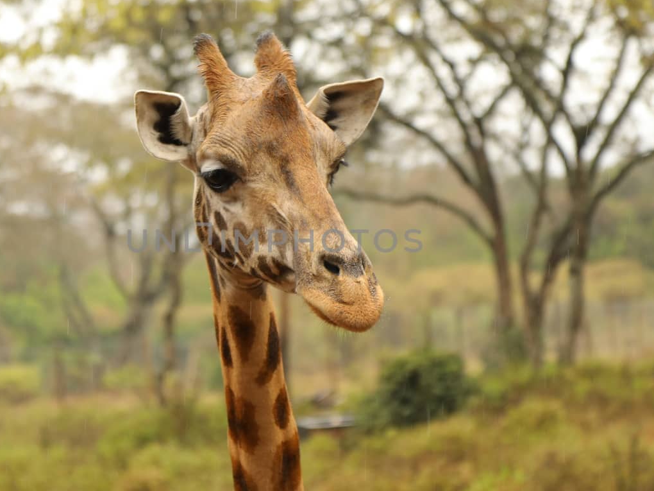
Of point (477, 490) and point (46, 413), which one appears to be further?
point (46, 413)

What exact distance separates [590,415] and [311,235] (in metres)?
8.81

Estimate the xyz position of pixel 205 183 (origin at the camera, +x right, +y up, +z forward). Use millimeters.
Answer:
(-409, 209, 2550)

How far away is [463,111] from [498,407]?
7385mm

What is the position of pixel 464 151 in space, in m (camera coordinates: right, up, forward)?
(4.08, 2.80, 23.20)

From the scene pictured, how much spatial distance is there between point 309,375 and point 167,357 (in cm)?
1620

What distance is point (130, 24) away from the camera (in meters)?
11.1

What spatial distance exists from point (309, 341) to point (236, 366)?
28.8m

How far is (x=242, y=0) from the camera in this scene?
37.3 feet

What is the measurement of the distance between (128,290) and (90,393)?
5905 mm

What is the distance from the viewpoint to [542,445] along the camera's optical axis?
813cm

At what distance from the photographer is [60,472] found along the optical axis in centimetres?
880

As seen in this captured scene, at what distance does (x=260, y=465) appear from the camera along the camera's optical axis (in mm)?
2791

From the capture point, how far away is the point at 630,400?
36.5 ft

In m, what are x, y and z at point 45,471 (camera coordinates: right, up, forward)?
(-3.30, -2.65, 8.81)

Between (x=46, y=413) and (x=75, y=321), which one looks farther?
(x=75, y=321)

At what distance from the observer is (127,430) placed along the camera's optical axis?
35.9 feet

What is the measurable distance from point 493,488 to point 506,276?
8050 mm

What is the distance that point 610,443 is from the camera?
7.68 meters

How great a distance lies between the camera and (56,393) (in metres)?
19.4

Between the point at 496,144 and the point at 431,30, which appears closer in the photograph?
the point at 431,30

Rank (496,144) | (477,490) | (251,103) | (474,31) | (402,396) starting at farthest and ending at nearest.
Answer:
(496,144)
(474,31)
(402,396)
(477,490)
(251,103)

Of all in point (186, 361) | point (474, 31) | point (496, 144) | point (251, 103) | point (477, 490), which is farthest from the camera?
point (186, 361)
